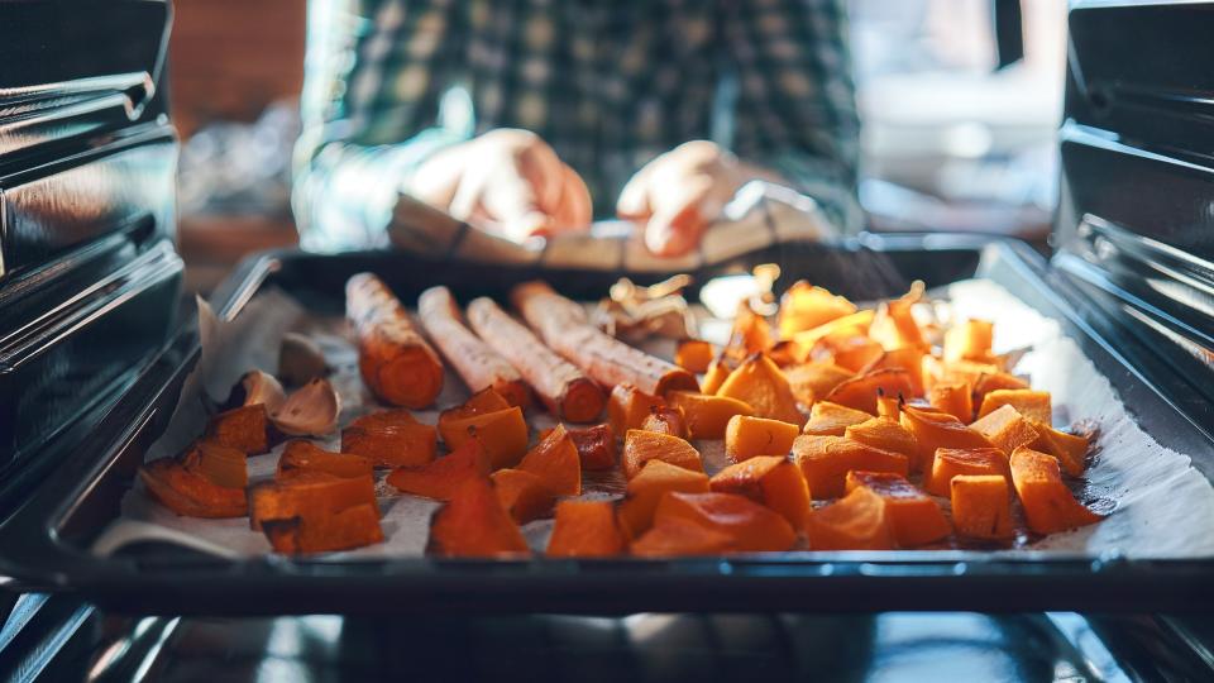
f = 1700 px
distance from the spot at column 340, row 205 to the orange pumpkin chunk seen at column 730, row 520 in millimeters? Leave out the unit.
Answer: 672
I need to know which of the orange pumpkin chunk seen at column 730, row 520 and the roasted carrot seen at column 594, row 344 is farther from the camera.
Answer: roasted carrot
How far is the whole carrot seen at column 391, row 345 from me, looking through this camera in millimeters? Leave out the unit.
Answer: 816
Tell me the distance from the camera to the spot at column 331, row 305. (in millimeters) Leave out the unit.
Answer: 989
